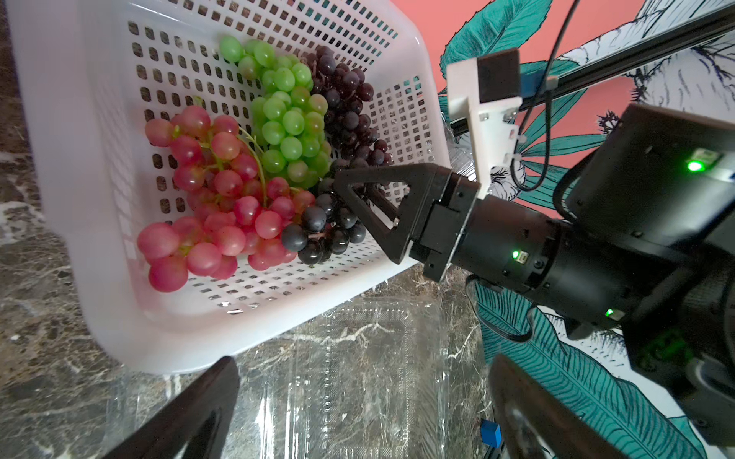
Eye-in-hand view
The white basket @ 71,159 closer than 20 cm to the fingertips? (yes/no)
Yes
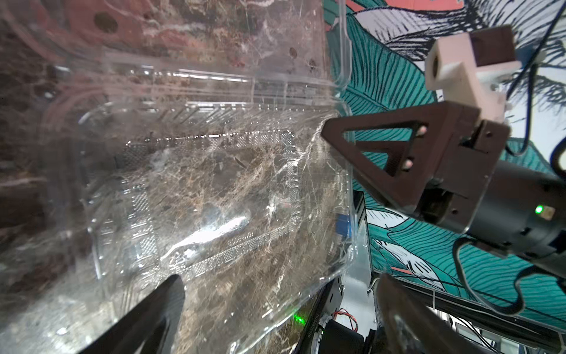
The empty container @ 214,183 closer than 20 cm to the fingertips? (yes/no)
Yes
